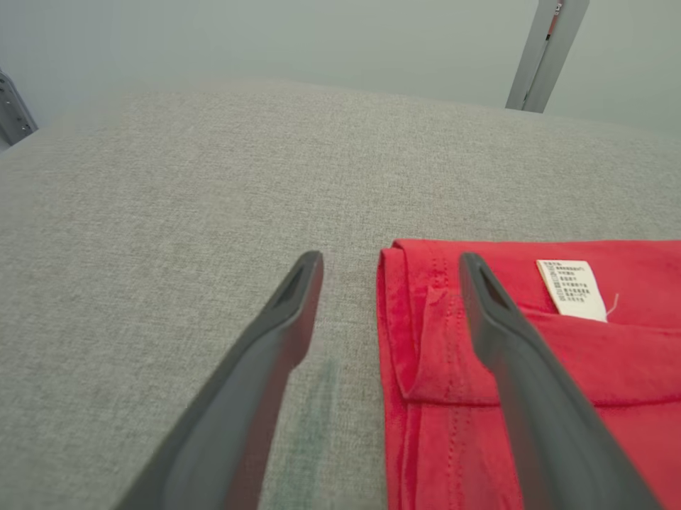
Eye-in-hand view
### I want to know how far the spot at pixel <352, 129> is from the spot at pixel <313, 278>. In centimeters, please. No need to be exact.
They're about 21 cm apart.

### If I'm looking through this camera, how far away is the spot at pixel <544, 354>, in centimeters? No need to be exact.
Approximately 7 cm.

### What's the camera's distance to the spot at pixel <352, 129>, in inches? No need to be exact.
That's 11 in.

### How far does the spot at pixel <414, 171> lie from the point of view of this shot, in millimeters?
That's 231 mm.

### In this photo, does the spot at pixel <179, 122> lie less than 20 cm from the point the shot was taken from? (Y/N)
N

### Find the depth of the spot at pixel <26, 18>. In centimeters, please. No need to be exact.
Approximately 61 cm.

